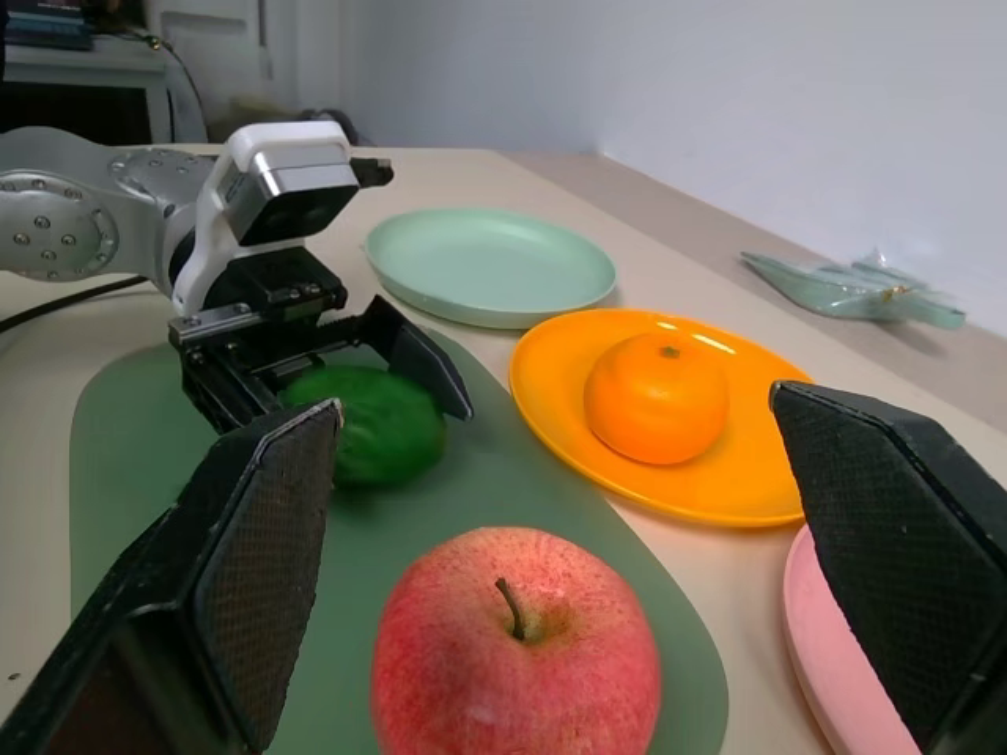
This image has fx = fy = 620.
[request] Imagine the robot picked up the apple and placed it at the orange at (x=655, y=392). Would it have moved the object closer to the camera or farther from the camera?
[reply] farther
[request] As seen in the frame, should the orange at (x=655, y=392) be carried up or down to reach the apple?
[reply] down
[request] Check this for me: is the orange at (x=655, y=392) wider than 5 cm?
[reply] yes
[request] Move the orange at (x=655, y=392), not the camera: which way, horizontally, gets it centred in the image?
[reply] left
